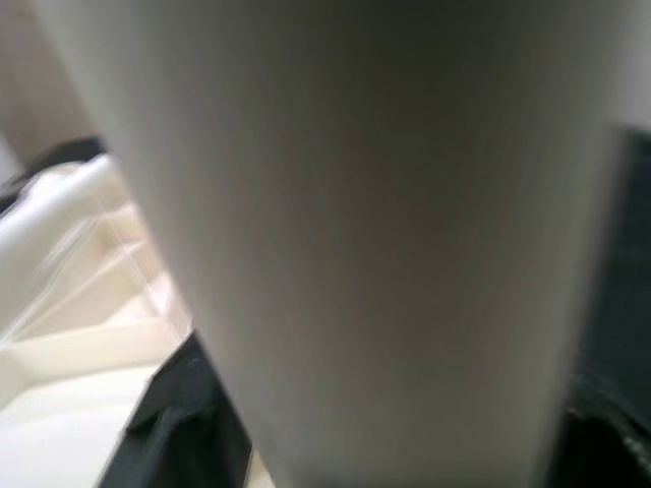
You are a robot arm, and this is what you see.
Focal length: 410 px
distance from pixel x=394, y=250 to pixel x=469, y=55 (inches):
0.9
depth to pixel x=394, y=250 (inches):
2.0
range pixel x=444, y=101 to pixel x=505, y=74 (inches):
0.3
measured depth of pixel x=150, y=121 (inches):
2.0
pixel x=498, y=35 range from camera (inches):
1.8
